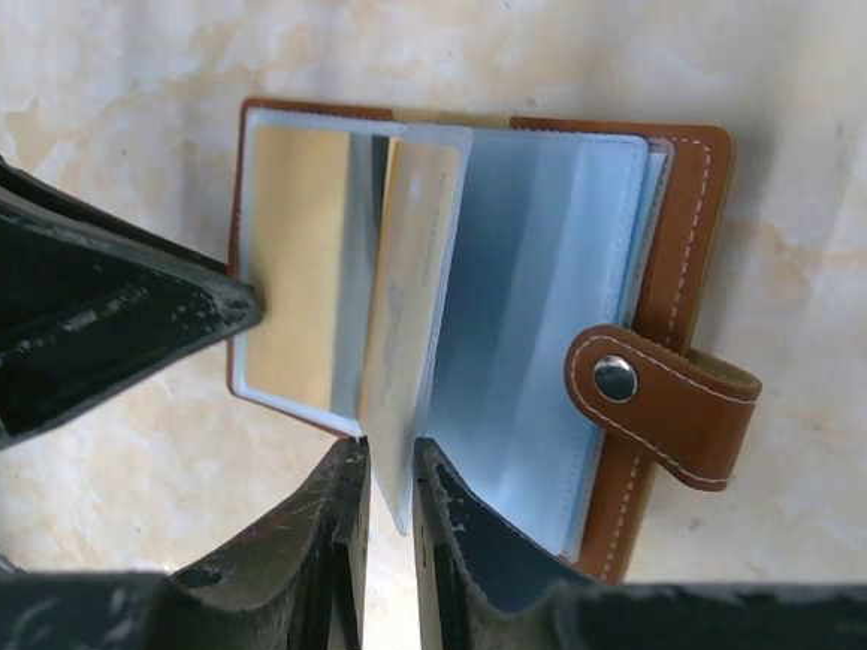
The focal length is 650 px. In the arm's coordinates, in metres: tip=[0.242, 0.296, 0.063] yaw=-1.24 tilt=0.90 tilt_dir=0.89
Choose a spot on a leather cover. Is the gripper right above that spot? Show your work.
Leather cover: pixel (679, 429)
Spot straight below the gripper: (400, 446)
Gap right in the image ≈ 0.061 m
Gap up in the image ≈ 0.013 m
Image right, in the arm's axes = (cos(yaw), sin(yaw)) = (cos(-1.24), sin(-1.24)) = (0.325, -0.946)
Image up, in the arm's axes = (-sin(yaw), cos(yaw)) = (0.946, 0.325)
Move = gap right · image right + gap up · image up = 0.061 · (0.325, -0.946) + 0.013 · (0.946, 0.325) = (0.032, -0.053) m
New position = tip + move = (0.242, 0.296) + (0.032, -0.053) = (0.274, 0.243) m
Distance to move = √(0.032² + (-0.053)²) = 0.062 m
Lined up (within 0.02 m)? 0.062 ≥ 0.02, so no
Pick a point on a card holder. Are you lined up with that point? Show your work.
Card holder: pixel (573, 444)
Spot straight below the gripper: (400, 446)
Gap right in the image ≈ 0.036 m
Gap up in the image ≈ 0.003 m
Image right, in the arm's axes = (cos(yaw), sin(yaw)) = (cos(-1.24), sin(-1.24)) = (0.325, -0.946)
Image up, in the arm's axes = (-sin(yaw), cos(yaw)) = (0.946, 0.325)
Move = gap right · image right + gap up · image up = 0.036 · (0.325, -0.946) + 0.003 · (0.946, 0.325) = (0.015, -0.033) m
New position = tip + move = (0.242, 0.296) + (0.015, -0.033) = (0.257, 0.263) m
Distance to move = √(0.015² + (-0.033)²) = 0.036 m
Lined up (within 0.02 m)? 0.036 ≥ 0.02, so no
